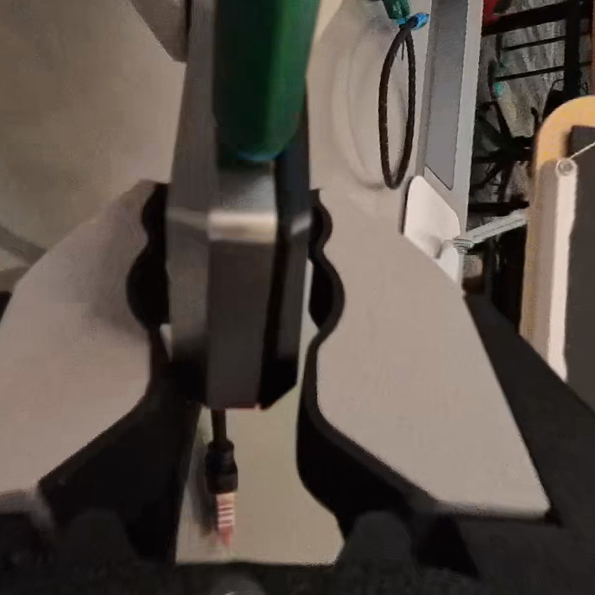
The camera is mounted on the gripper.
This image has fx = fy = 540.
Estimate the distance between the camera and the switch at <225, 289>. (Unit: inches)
Approx. 2.8 inches.
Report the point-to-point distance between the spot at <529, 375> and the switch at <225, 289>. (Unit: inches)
Approx. 1.8 inches.
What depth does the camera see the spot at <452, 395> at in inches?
Approx. 3.1 inches.
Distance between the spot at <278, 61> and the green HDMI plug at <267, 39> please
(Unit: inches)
Approx. 0.1 inches.
